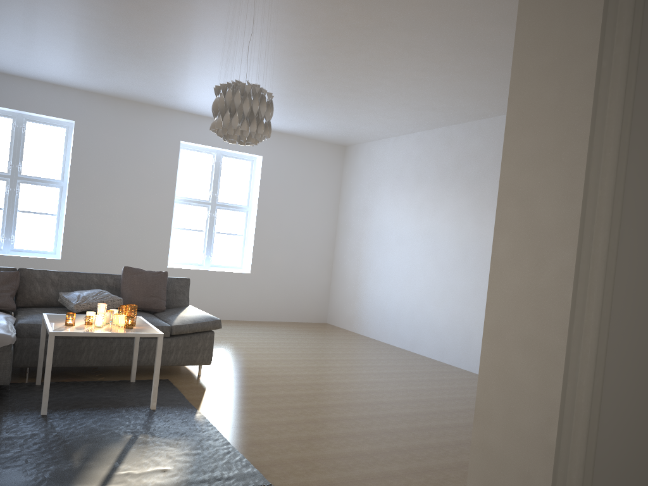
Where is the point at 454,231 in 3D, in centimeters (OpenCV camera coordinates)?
(151, -23, 651)

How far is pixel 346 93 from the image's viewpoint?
19.1 feet

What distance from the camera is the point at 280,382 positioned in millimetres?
4746

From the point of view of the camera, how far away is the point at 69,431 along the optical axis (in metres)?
3.12

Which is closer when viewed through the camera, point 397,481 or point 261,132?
point 397,481

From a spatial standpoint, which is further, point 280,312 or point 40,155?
point 280,312

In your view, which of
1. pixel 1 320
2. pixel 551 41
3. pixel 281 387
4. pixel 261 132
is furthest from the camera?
pixel 281 387

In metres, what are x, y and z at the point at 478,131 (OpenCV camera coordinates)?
(1.74, -1.36, 6.32)

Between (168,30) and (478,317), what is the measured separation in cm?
415

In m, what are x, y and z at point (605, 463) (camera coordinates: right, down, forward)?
(0.39, 0.29, 0.77)

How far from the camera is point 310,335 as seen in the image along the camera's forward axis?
7463 mm

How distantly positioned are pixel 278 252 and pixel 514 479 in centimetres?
764

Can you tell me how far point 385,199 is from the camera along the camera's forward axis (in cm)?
775

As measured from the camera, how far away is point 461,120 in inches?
253

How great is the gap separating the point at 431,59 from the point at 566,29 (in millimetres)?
4051

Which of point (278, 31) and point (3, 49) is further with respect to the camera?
point (3, 49)

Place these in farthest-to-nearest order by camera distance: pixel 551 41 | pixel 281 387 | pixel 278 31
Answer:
pixel 281 387 → pixel 278 31 → pixel 551 41

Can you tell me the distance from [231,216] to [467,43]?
191 inches

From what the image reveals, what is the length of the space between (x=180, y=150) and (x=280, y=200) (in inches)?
62.4

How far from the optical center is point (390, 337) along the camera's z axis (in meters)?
7.39

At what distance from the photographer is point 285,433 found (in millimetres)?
3478

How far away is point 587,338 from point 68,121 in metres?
7.40

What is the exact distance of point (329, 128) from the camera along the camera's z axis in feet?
25.0
